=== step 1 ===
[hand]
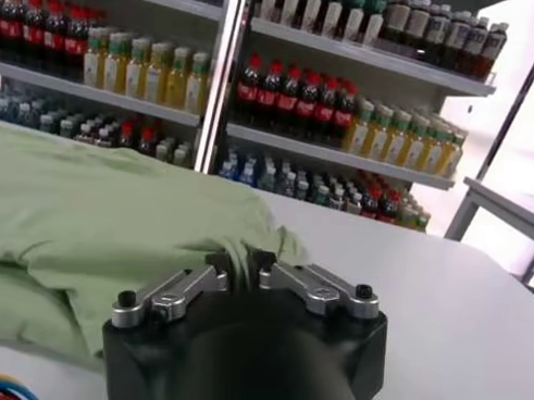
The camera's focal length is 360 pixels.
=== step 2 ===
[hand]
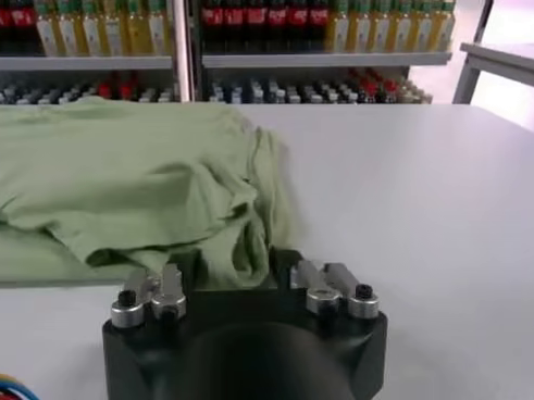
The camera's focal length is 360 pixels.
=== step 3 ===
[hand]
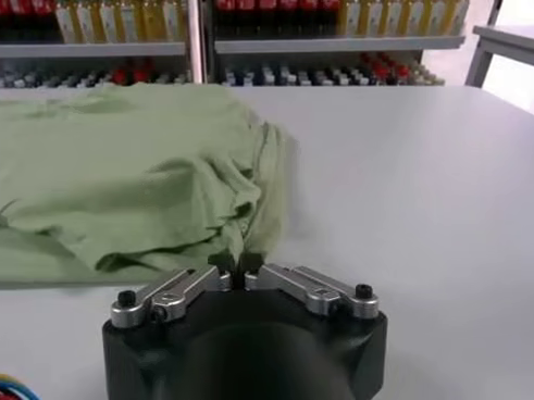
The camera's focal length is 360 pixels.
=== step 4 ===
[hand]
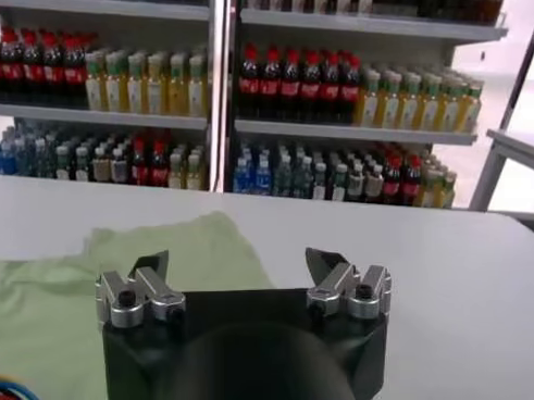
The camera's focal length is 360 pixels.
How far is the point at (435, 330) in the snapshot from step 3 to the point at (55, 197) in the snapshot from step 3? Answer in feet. Between the point at (435, 330) in the snapshot from step 3 and the point at (55, 197) in the snapshot from step 3, the distance is 0.9 ft.
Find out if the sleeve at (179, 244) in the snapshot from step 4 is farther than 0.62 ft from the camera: yes
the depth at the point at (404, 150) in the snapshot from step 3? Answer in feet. From where the picture was taken, the point at (404, 150) in the snapshot from step 3 is about 1.2 ft away.
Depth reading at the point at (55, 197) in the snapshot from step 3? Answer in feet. The camera sees the point at (55, 197) in the snapshot from step 3 at a depth of 0.8 ft.
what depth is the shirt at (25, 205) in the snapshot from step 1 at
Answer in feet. As far as I can tell, the shirt at (25, 205) in the snapshot from step 1 is 1.0 ft from the camera.
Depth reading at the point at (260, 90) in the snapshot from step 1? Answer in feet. Looking through the camera, the point at (260, 90) in the snapshot from step 1 is about 4.2 ft away.
